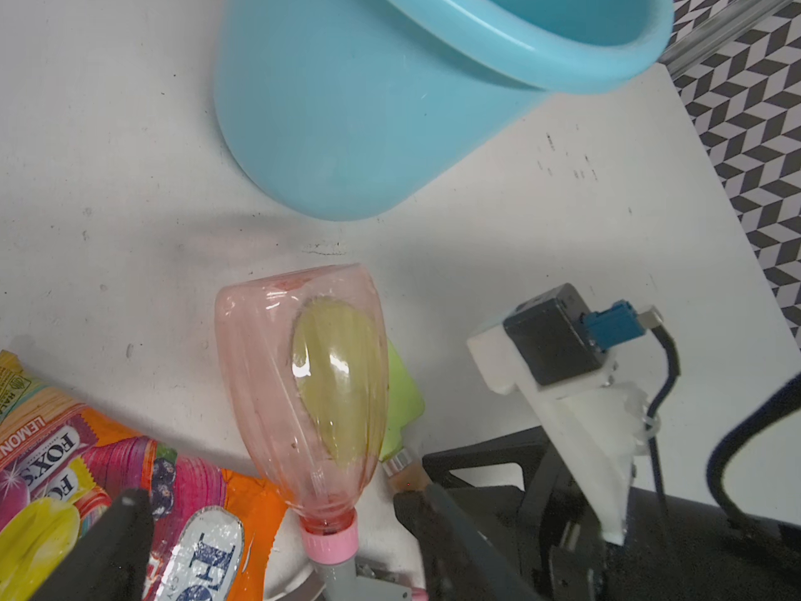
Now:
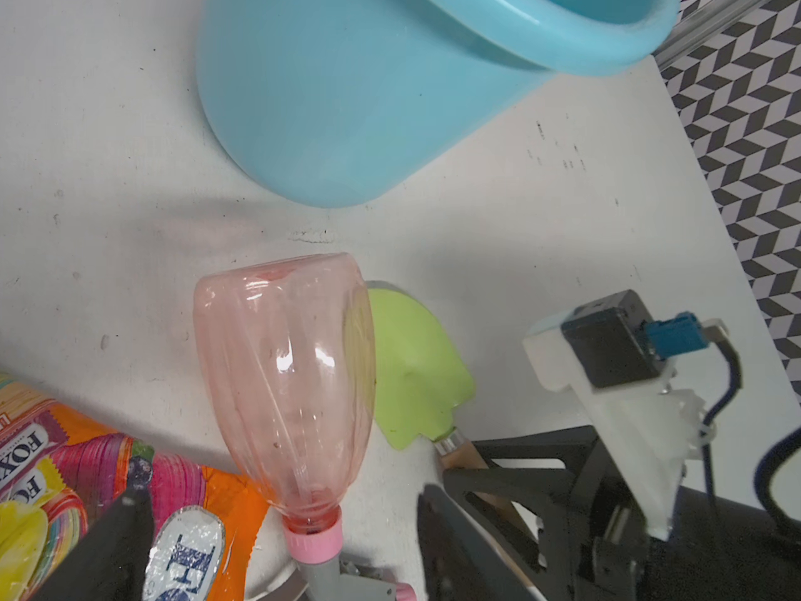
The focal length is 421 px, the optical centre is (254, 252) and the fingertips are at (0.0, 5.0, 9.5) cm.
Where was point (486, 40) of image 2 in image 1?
[483, 66]
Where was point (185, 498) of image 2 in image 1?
[206, 498]
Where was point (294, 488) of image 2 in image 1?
[311, 490]
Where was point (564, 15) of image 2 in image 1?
[557, 41]
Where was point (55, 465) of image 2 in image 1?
[86, 465]
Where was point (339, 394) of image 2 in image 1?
[354, 399]
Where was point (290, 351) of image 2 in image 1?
[307, 358]
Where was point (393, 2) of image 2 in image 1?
[395, 31]
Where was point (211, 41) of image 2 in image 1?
[227, 67]
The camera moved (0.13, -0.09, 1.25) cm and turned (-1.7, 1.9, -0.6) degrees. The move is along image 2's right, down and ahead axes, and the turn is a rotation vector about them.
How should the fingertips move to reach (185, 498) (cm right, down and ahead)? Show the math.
Same point in image 1: (206, 498)
Lens distortion: small
Without the rotation = (206, 498) rotated by (1.7, -1.9, 0.6) degrees = (190, 482)
Shift in y = 482 − 498 = -16 px
Pixels from centre = 482 − 252 = 230 px
Depth = (focal length × move down − pixels from centre × move ahead) / shift = (421 × (-0.09) − 230 × 1.25) / (-16) = (-37.89 − 287.5) / (-16) = -325.39 / (-16) = 20.3 cm
Right of the camera ≈ -3.4 cm
Down from the camera ≈ 11.0 cm
From the fingertips = (right, down, depth) − fingertips = (-3.4, 11.0, 20.3) − (0.0, 5.0, 9.5) = (-3.4, 6.0, 10.8) cm
Between the fingers? no
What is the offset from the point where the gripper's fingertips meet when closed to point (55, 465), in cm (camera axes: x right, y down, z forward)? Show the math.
Same point in image 1: (86, 465)
Lens distortion: small
Without the rotation = (86, 465) rotated by (1.7, -1.9, 0.6) degrees = (70, 451)
Shift in x = 70 − 55 = 15 px
Pixels from centre = 70 − 254 = -184 px
Depth = (focal length × move right − pixels from centre × move ahead) / shift = (421 × 0.13 − (-184) × 1.25) / 15 = (54.73 − (-230)) / 15 = 284.73 / 15 = 19.0 cm
Right of the camera ≈ -9.1 cm
Down from the camera ≈ 9.0 cm
From the fingertips = (right, down, depth) − fingertips = (-9.1, 9.0, 19.0) − (0.0, 5.0, 9.5) = (-9.1, 4.0, 9.5) cm
Between the fingers? no
